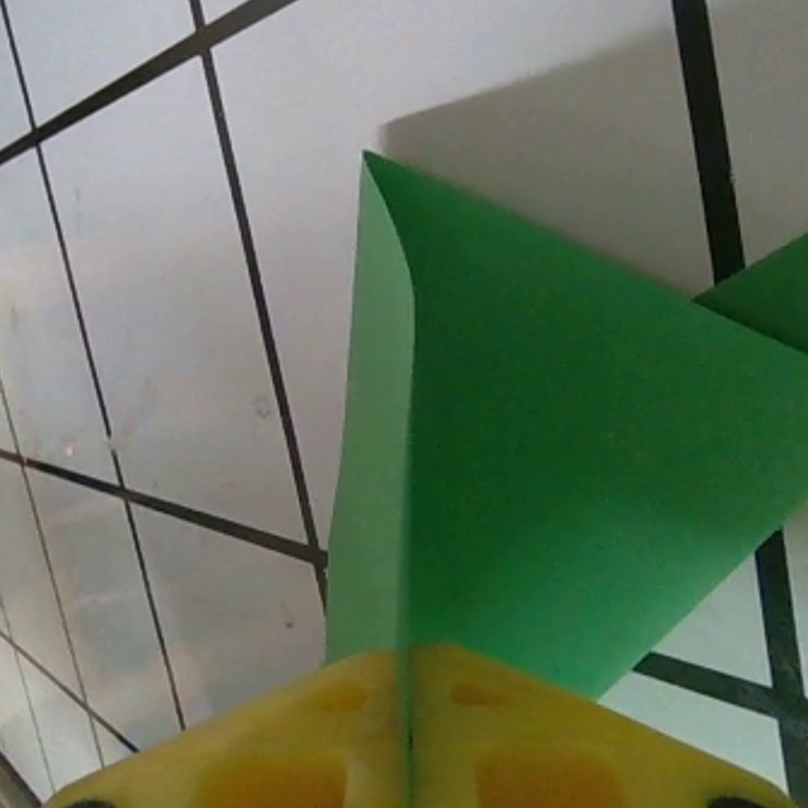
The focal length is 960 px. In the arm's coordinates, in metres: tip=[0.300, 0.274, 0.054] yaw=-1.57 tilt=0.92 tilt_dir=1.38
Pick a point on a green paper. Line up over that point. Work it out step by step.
Green paper: at (575, 440)
Spot straight below the gripper: (601, 595)
Offset right in the picture ~ -0.005 m
Offset up in the picture ~ 0.018 m
Picture right, in the arm's axes = (cos(yaw), sin(yaw)) = (cos(-1.57), sin(-1.57)) = (0.001, -1.000)
Picture up, in the arm's axes = (-sin(yaw), cos(yaw)) = (1.000, 0.001)
Move = offset right * picture right + offset up * picture up = -0.005 * (0.001, -1.000) + 0.018 * (1.000, 0.001) = (0.018, 0.005) m
New position = tip + move = (0.300, 0.274) + (0.018, 0.005) = (0.318, 0.279) m
Length of the move = sqrt(0.018**2 + 0.005**2) = 0.019 m
Lined up already (within 0.02 m)? 0.019 < 0.02, so yes
